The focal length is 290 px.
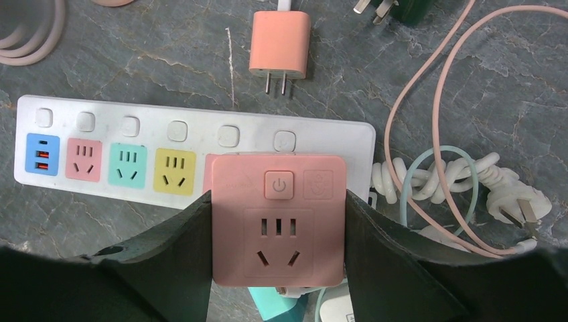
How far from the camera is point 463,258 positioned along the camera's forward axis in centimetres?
6.3

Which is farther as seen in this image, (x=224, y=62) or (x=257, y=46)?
(x=224, y=62)

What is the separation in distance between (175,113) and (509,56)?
24.5 cm

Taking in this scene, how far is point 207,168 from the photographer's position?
21.6cm

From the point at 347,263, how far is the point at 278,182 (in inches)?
1.89

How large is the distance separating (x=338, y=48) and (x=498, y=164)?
0.472ft

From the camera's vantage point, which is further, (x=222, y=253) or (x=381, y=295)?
(x=222, y=253)

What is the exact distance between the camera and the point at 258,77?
0.238 metres

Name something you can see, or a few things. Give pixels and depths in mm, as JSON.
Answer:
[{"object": "small salmon-pink two-pin charger", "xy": [280, 46], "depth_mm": 207}]

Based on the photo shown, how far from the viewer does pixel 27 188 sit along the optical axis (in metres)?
0.288

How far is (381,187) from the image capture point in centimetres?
19.9

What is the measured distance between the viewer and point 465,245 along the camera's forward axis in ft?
0.584

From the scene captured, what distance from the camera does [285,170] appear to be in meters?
0.124

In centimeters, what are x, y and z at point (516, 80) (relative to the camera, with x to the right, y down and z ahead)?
(16.4, -5.8, 20.1)

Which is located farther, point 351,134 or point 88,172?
point 88,172

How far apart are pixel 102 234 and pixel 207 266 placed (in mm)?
207

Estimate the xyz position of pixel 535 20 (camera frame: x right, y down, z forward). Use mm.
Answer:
(174, -98, 198)

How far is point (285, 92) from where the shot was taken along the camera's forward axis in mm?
232
